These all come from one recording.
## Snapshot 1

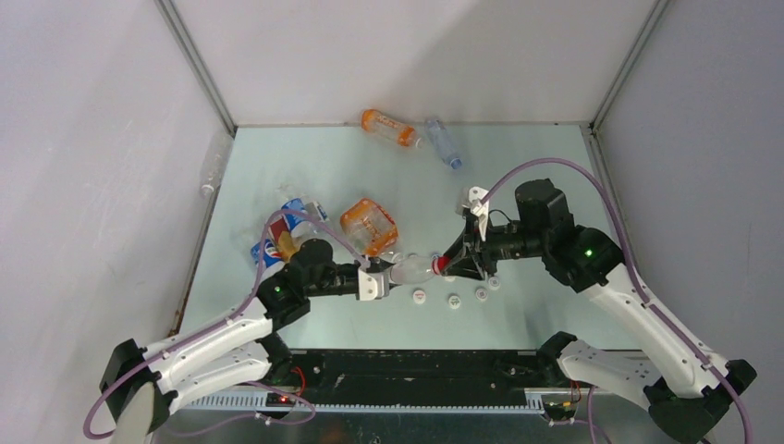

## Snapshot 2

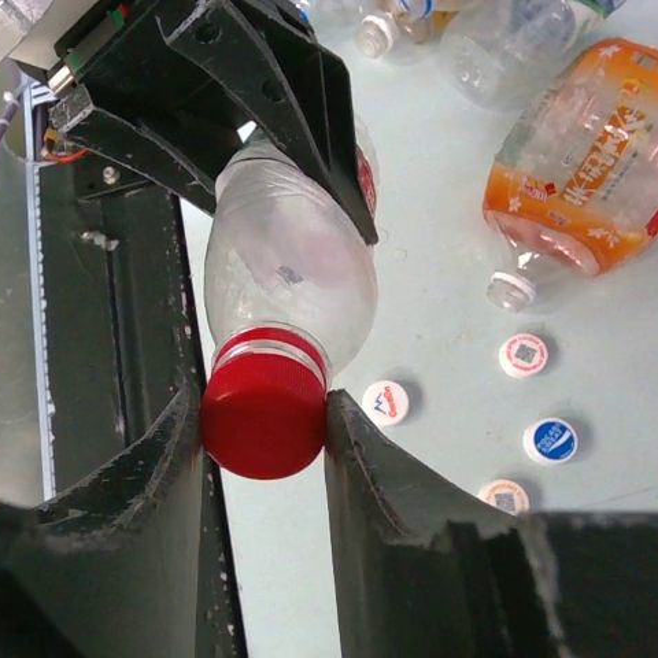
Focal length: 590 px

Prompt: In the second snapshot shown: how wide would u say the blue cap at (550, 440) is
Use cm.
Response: 3.3 cm

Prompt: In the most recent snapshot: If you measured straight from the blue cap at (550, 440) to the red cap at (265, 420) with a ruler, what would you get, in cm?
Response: 30.3 cm

